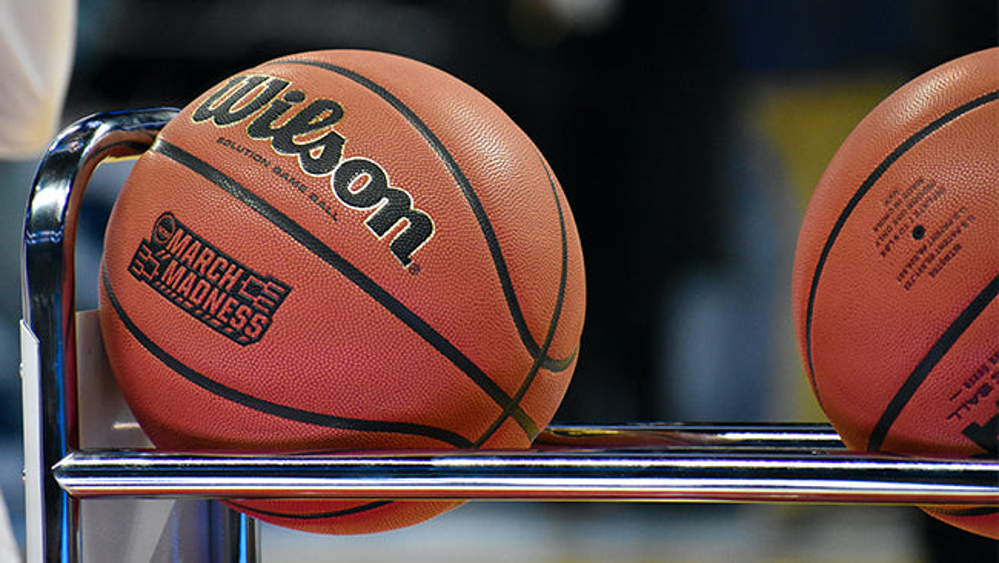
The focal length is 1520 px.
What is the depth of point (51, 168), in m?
0.802
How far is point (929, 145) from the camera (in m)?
0.752
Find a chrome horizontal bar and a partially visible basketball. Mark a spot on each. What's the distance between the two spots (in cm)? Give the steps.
Chrome horizontal bar: at (546, 477), depth ≈ 69.1 cm
Partially visible basketball: at (909, 276), depth ≈ 73.5 cm
Difference across the image ≈ 19.9 cm
Depth difference = 73.5 - 69.1 = 4.4 cm
Distance = √(difference across the image² + depth difference²) = √(19.9² + 4.4²) = 20.4 cm
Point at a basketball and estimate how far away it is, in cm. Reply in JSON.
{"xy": [340, 273], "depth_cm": 76.3}
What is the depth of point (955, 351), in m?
0.725
